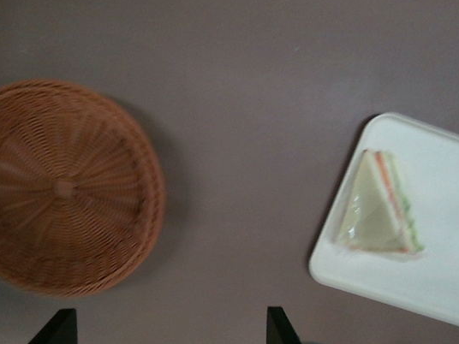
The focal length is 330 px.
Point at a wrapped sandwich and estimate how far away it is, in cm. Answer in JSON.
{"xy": [379, 209], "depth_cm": 48.4}
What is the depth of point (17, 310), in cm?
51.4
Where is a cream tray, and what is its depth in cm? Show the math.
Location: (450, 259)
Endpoints: (397, 306), (450, 133)
Size in the image = √((450 - 397)² + (306 - 133)²) = 181 px
Actual size ≈ 27.0 cm
Distance from the camera = focal length × actual size / size in the image = 330 × 27.0 / 181 = 49.2 cm
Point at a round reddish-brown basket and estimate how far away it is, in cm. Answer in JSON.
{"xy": [55, 186], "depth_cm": 46.9}
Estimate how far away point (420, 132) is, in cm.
46.8
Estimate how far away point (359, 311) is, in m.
0.513
